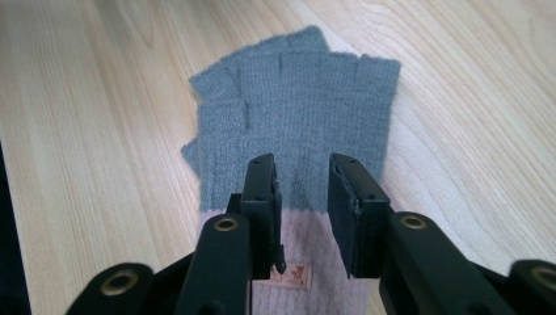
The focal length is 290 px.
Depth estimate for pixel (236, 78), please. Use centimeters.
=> 18.1
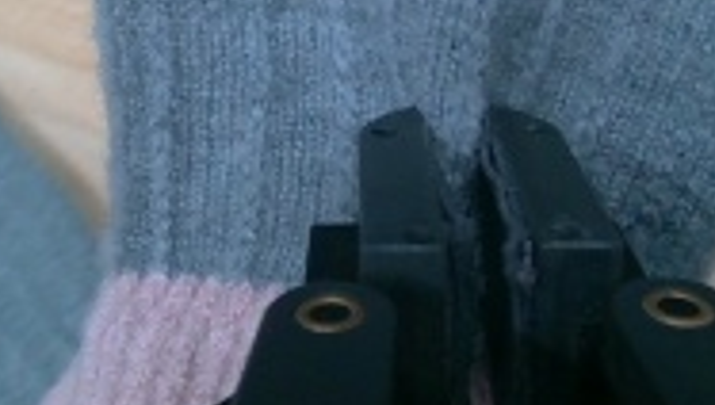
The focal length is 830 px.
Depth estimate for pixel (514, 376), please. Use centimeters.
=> 8.2
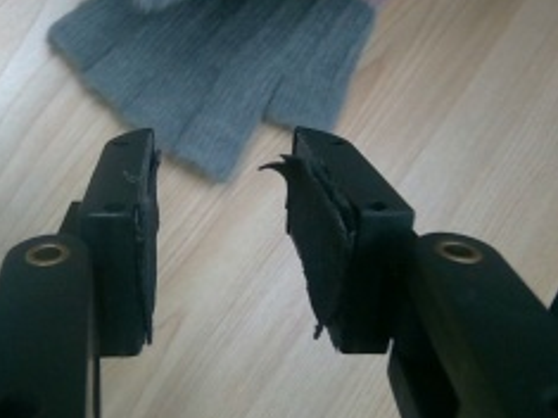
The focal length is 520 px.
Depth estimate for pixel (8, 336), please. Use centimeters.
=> 5.6
